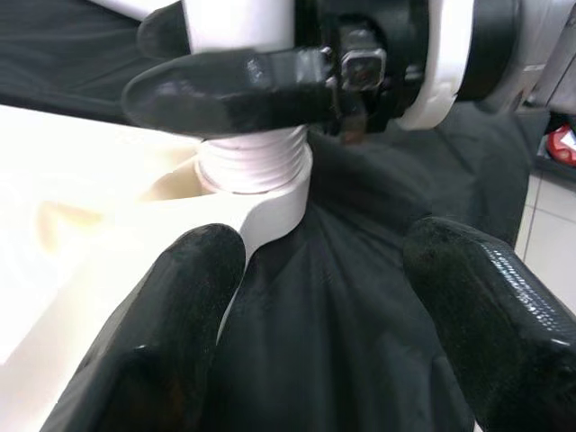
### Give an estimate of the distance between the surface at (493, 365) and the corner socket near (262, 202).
0.099 metres

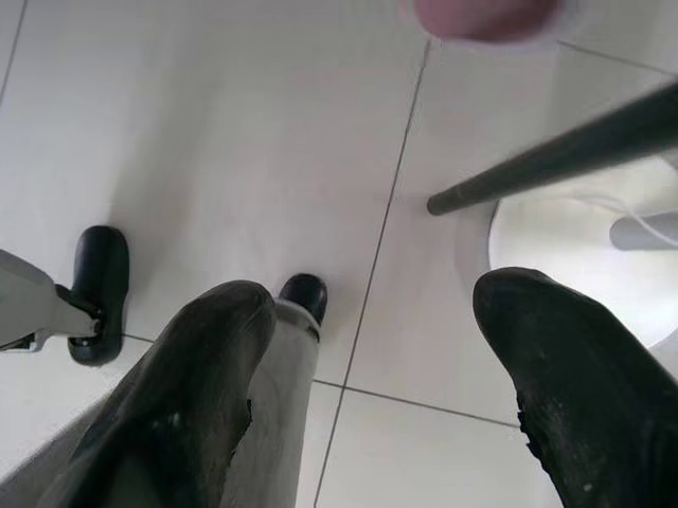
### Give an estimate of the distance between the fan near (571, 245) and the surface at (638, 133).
0.445 metres

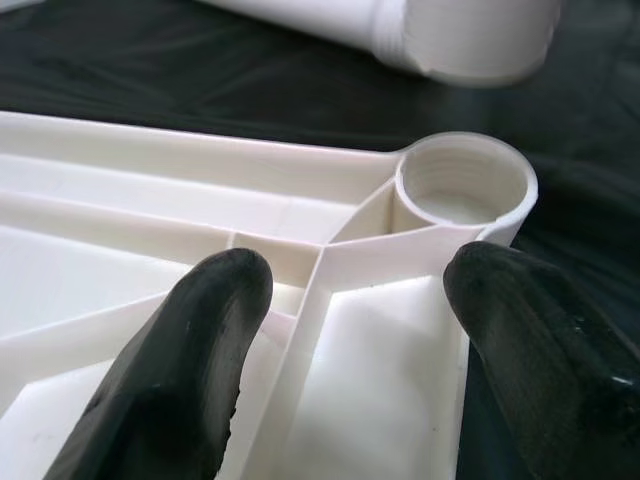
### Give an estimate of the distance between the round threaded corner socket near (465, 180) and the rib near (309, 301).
0.083 metres

